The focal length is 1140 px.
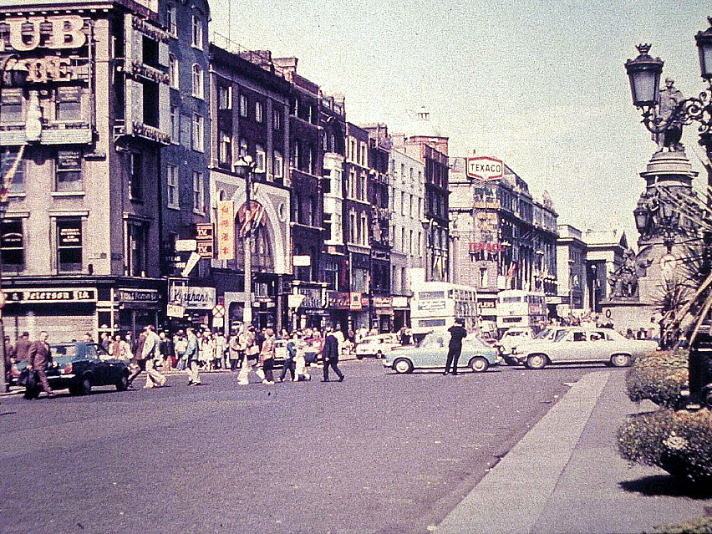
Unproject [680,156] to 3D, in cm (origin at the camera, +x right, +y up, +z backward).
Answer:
(1131, 384, -3958)

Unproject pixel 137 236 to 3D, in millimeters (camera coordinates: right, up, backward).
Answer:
(-10031, 1381, -52379)

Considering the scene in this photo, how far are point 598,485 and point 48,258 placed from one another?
4198 centimetres

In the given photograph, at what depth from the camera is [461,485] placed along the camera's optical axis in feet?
40.5

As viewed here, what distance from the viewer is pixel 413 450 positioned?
1577cm

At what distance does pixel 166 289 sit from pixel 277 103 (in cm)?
1990

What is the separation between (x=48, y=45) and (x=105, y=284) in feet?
36.5

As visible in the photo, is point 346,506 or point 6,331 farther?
point 6,331

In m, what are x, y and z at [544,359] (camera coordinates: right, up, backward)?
(7.54, -3.71, -45.52)

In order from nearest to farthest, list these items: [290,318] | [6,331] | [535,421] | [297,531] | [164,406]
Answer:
[297,531] < [535,421] < [164,406] < [6,331] < [290,318]

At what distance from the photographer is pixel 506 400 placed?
25781 millimetres

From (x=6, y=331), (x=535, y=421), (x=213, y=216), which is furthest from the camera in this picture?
(x=213, y=216)

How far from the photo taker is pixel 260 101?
67.4 m

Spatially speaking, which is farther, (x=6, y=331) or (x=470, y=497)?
(x=6, y=331)

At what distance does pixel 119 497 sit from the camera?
11.9 metres

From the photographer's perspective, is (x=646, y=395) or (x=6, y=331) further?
(x=6, y=331)

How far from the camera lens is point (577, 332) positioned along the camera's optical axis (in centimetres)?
4526

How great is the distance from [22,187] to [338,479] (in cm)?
4123

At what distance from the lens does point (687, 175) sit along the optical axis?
124 feet

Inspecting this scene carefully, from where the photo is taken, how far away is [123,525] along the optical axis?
10.3 m

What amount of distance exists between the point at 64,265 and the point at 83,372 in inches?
731

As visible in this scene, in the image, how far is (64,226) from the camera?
166 ft

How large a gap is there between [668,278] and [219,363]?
41032 millimetres
